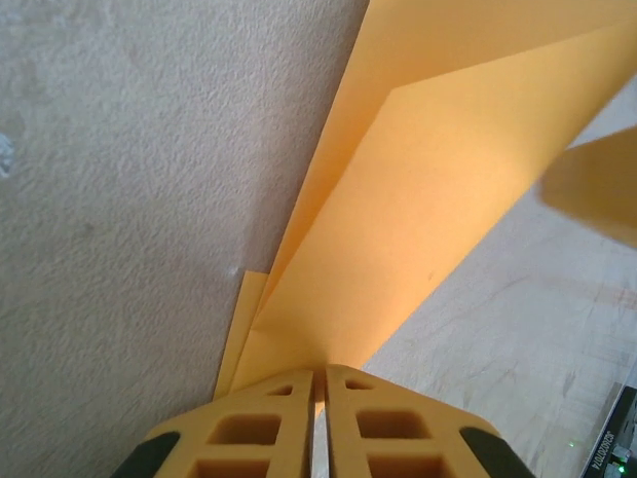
Say which is nearer to the lens: pixel (98, 269) or pixel (267, 360). Answer in a sentence.
Between pixel (98, 269) and pixel (267, 360), the one that comes first in depth is pixel (98, 269).
In the actual world, the paper plane @ (429, 198) is how far from pixel (98, 269)? (Unit: inches) Answer in a sentence.
Measured in 3D, the distance from the paper plane @ (429, 198) to pixel (98, 269) is 3 inches.
What is the true 3D distance from pixel (94, 364) to pixel (208, 106)? (Unit: inches) Answer in a sentence.
The vector from pixel (94, 364) to pixel (208, 106) has a length of 2 inches.
The paper plane @ (429, 198) — depth? (Unit: inches) Answer in a sentence.
From where the picture was taken, the paper plane @ (429, 198) is about 4 inches away.
Quick one: pixel (585, 274) or pixel (293, 77), which is farther out from the camera? Answer in a sentence.
In terms of distance to the camera, between pixel (293, 77) and pixel (585, 274) the larger belongs to pixel (585, 274).
